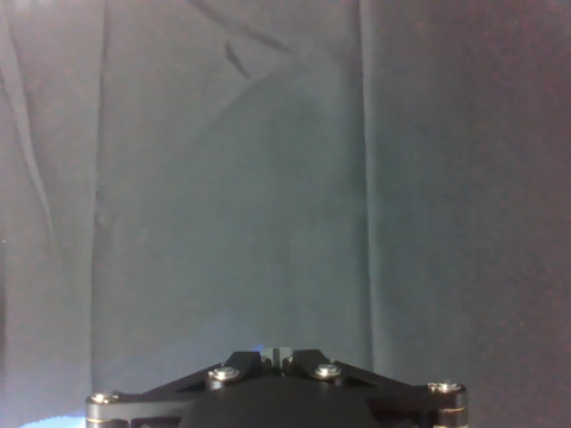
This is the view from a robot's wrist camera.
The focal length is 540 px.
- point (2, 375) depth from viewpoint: 393mm
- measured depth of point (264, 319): 405mm
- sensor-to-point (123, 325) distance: 400mm
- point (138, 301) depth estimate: 402mm
